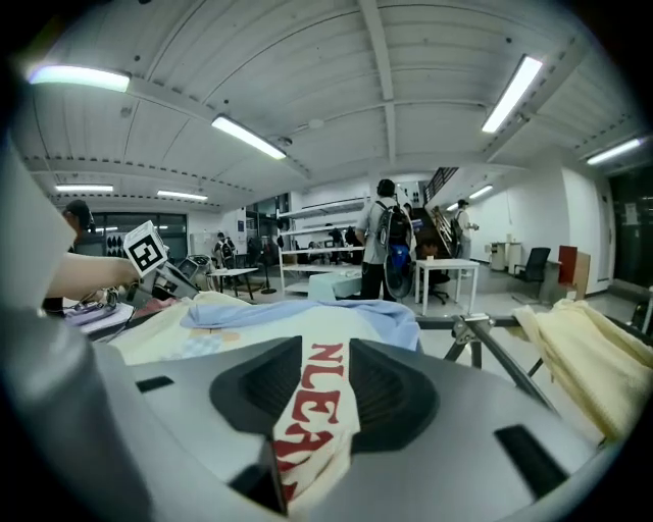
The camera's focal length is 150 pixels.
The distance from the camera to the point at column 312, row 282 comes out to 2.1 metres.
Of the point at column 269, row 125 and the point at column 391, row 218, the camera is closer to the point at column 391, row 218.
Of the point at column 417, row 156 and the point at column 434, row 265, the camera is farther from the point at column 417, row 156.
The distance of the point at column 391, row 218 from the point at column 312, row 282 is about 1.3 metres.
